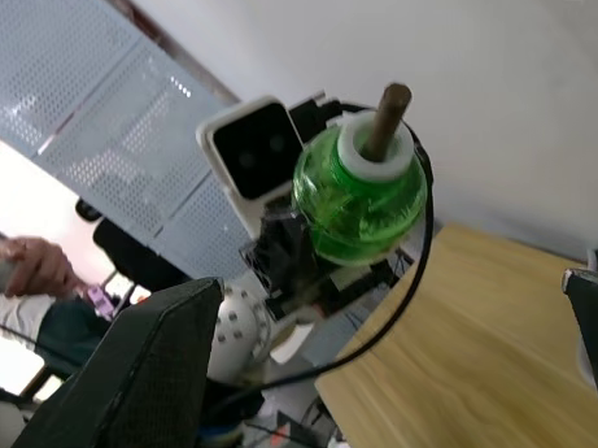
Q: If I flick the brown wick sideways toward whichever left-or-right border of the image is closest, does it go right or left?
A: right
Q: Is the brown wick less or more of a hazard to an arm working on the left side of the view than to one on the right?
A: less
